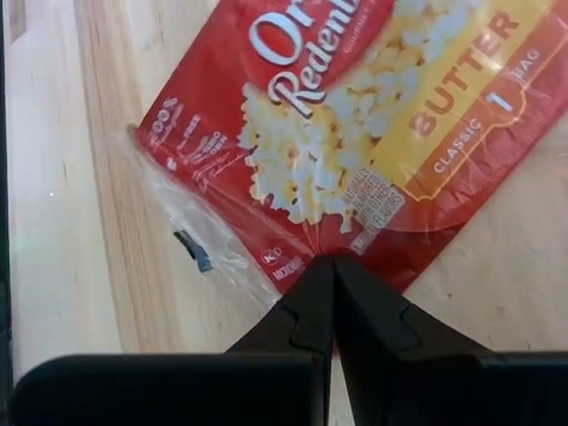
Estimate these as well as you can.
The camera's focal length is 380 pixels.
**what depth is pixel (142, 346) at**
13.5 cm

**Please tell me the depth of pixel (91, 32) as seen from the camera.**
18.5 cm

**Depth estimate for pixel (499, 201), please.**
8.9 cm

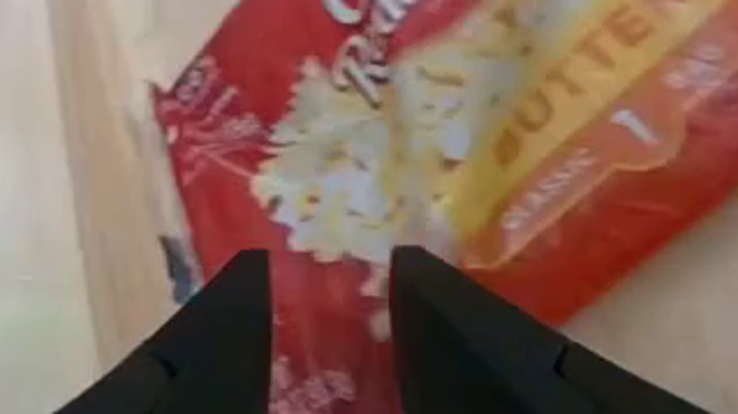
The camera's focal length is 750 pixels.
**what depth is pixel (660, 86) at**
9.7 cm

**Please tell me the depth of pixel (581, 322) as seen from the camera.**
11.5 cm

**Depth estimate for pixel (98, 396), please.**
6.3 cm

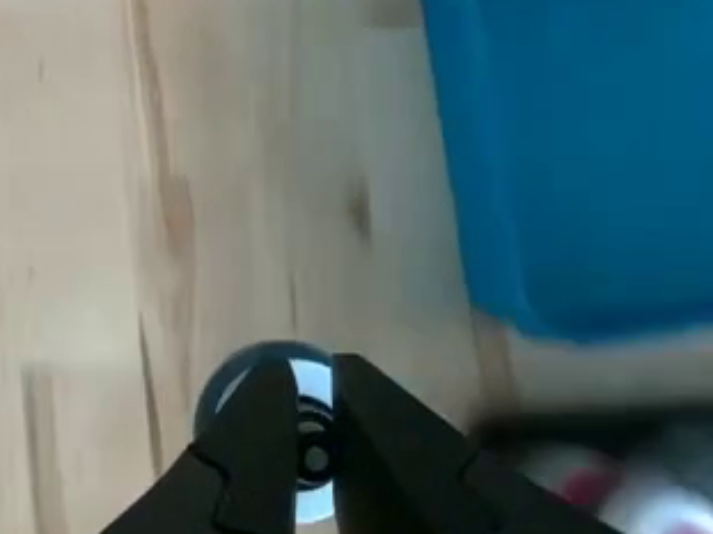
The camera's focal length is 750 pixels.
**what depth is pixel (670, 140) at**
29.8 cm

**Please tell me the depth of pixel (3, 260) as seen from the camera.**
25.4 cm

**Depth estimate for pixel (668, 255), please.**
29.2 cm

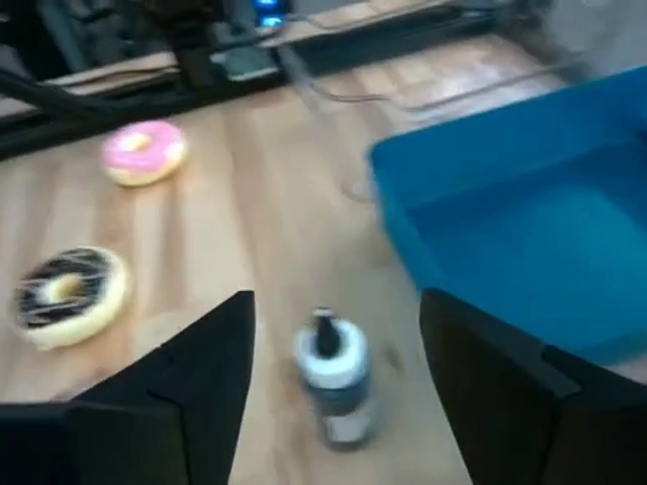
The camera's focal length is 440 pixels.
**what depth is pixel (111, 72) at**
59.9 cm

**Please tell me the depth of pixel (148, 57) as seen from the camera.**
61.6 cm

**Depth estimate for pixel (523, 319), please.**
28.7 cm

